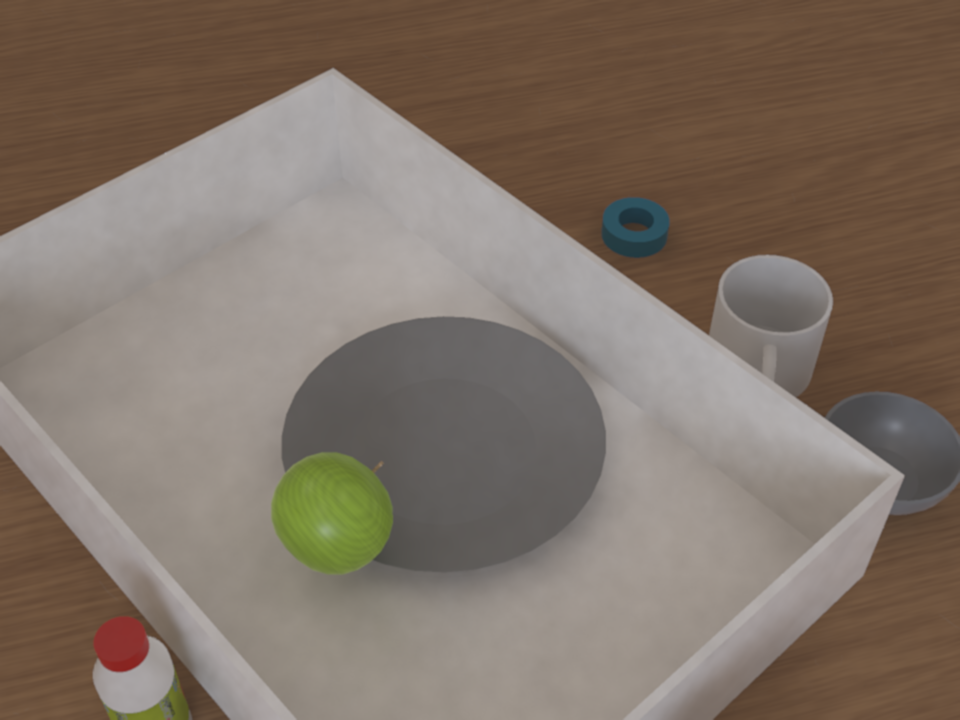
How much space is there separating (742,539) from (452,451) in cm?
22.7

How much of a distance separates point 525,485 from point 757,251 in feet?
1.11

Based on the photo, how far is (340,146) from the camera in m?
1.18

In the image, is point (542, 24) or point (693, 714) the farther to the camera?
point (542, 24)

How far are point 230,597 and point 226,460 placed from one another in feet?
0.40

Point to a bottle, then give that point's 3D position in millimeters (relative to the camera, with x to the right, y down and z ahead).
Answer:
(136, 674), at (-203, 186, 758)

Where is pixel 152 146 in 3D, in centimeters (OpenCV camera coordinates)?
(-31.7, -20.7, 124.2)

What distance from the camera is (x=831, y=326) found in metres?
1.08

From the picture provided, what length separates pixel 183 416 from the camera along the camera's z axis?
101.4cm

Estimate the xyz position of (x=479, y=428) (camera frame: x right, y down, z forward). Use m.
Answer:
(0.000, 0.054, 1.001)

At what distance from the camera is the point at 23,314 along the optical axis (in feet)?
3.39

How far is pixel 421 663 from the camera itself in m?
0.87

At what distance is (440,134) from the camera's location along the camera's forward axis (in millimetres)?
1255

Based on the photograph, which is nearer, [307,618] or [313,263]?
[307,618]

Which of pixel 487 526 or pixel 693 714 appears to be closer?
pixel 693 714

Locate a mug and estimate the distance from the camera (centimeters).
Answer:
(773,308), 106.2 centimeters

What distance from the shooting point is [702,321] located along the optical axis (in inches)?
42.83

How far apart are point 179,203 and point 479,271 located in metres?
0.26

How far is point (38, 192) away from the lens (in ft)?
3.93
